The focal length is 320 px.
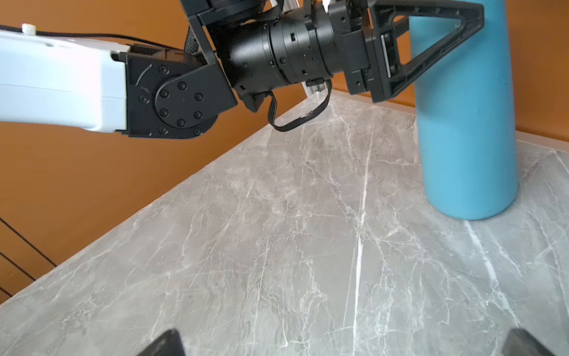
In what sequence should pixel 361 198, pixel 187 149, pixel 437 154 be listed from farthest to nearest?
pixel 187 149
pixel 361 198
pixel 437 154

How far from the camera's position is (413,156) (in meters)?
0.433

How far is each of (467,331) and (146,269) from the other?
426 millimetres

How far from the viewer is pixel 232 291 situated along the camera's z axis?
1.314ft

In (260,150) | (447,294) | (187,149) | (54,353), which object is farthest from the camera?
(187,149)

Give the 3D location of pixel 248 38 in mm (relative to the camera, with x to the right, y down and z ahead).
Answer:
(-27, -107, 269)

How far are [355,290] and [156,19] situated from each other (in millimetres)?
575

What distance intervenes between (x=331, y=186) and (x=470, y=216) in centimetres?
20.0

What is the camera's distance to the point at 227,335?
358 mm

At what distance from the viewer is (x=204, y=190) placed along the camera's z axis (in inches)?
24.08

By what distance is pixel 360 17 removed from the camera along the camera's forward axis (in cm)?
23.1

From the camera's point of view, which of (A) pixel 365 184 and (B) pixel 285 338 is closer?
(B) pixel 285 338

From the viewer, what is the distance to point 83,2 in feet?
1.918

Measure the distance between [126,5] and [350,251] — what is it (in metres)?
0.556

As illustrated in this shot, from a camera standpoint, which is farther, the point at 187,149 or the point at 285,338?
the point at 187,149

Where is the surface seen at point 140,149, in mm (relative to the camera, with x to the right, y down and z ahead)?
(-271, -55, 691)

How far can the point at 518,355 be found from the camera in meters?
0.079

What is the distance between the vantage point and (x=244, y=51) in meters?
0.271

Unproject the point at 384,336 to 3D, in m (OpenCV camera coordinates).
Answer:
(0.089, 0.129, 0.277)

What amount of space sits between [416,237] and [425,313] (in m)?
0.082

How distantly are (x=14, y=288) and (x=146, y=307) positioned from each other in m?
0.383

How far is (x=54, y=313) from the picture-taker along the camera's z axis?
521mm

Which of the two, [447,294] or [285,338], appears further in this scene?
[285,338]
